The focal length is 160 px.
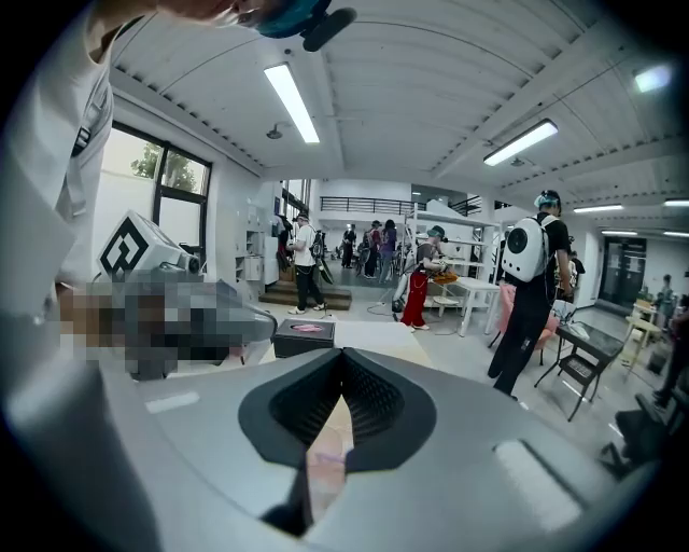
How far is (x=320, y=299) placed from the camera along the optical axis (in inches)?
112.03

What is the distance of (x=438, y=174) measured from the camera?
2.672 metres

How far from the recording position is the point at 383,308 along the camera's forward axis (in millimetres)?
2991

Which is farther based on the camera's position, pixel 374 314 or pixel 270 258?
pixel 270 258

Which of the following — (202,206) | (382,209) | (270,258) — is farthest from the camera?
(382,209)

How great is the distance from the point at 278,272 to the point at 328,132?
3.107 meters

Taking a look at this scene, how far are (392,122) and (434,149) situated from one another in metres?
0.962

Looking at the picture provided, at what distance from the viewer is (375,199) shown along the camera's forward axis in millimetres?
4763

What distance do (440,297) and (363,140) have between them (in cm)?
284.9

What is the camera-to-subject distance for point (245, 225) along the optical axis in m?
2.523

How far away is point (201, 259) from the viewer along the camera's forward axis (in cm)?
230.7

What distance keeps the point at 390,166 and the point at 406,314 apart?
293.4cm

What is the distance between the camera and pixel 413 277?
7.067 feet

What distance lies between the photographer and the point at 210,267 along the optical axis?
2.383m

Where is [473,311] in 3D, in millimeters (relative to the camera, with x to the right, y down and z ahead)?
(2641, 834, 2785)

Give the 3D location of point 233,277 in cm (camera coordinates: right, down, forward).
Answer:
(-183.6, 11.9, 238.7)

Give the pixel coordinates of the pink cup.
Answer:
(322,470)

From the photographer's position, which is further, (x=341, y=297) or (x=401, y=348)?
(x=341, y=297)
